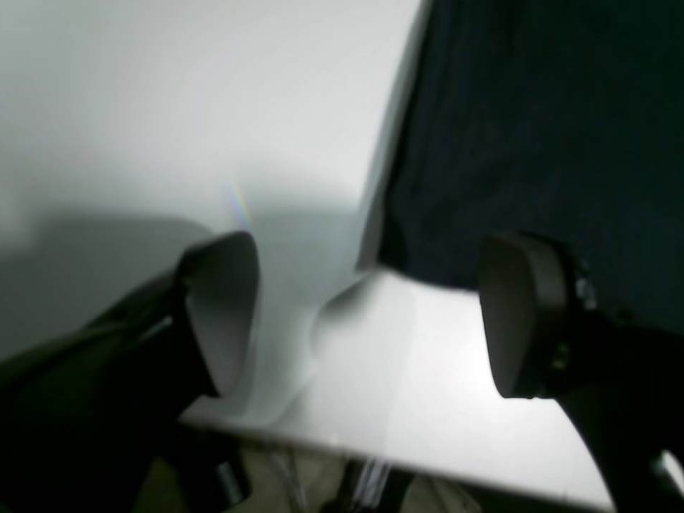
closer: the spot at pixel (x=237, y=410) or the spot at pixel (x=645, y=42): spot at pixel (x=237, y=410)
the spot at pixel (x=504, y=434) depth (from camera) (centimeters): 15
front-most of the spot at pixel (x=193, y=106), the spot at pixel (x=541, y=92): spot at pixel (x=193, y=106)
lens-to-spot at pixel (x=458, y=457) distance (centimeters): 14
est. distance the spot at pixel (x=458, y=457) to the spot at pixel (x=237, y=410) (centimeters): 8
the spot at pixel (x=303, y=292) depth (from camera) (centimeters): 14
